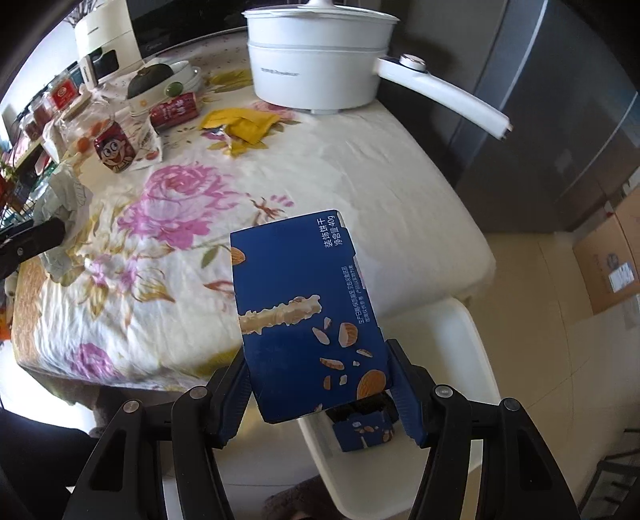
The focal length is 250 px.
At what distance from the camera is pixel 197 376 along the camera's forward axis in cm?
20.4

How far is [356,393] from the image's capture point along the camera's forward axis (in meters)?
0.095

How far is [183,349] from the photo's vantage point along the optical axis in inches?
7.08

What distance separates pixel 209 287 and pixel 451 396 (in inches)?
7.86

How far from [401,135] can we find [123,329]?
1.416ft

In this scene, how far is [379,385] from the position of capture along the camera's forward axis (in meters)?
0.095

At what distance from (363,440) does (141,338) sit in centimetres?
37.8

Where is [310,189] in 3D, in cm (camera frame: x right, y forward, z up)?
(-1.2, 25.1, 9.8)

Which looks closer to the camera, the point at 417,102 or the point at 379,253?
the point at 379,253

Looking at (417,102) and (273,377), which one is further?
(417,102)

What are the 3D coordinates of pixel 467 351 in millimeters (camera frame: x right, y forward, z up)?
(181, 257, -87)

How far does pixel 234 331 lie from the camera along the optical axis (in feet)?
0.620

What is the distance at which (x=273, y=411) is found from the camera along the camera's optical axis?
0.295ft

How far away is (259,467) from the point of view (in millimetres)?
396

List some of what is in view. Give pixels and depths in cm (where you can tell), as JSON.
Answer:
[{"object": "blue biscuit box", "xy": [307, 316], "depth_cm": 10.4}, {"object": "small blue carton", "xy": [365, 434], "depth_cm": 36.3}, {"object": "grey fridge", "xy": [560, 120]}]

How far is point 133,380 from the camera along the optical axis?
19.6 cm

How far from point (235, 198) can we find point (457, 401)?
0.260 m

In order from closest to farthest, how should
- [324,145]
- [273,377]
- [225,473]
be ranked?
[273,377] → [324,145] → [225,473]
